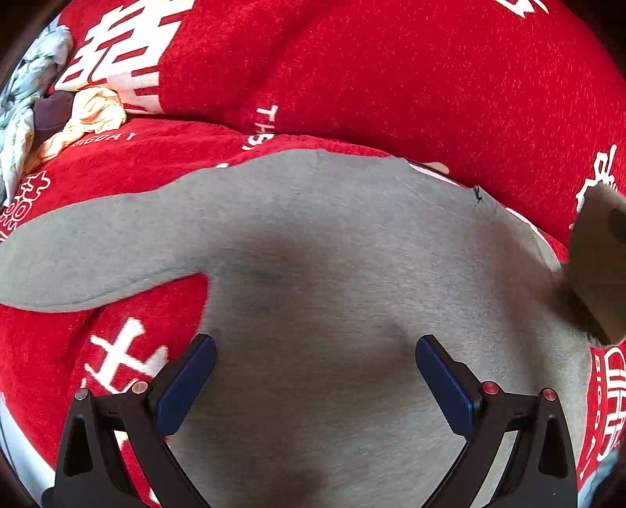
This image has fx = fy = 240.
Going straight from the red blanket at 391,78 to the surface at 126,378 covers 36.6cm.
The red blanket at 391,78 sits 20.2cm from the camera.
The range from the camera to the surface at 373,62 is 19.3cm.
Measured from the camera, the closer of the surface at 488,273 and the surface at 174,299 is the surface at 174,299.
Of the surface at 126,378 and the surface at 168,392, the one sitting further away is the surface at 126,378.
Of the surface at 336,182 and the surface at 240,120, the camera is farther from the surface at 240,120.
